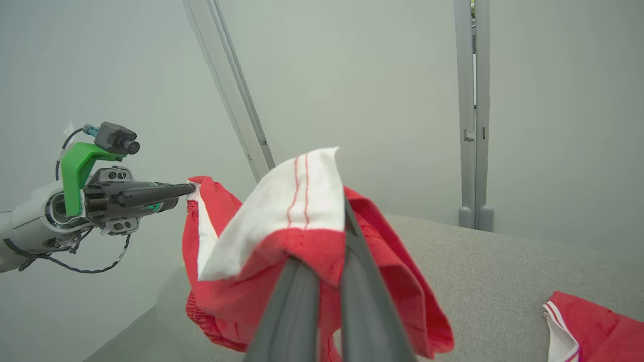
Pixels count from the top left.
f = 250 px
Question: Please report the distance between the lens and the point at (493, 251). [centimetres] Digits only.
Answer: 42.7

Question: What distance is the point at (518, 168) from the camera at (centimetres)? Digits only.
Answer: 64.3

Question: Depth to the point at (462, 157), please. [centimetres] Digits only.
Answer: 70.8

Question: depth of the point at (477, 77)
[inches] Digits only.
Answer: 23.7

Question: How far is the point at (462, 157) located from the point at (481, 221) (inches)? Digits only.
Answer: 8.7

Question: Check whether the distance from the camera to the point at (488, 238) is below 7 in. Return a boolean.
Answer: False

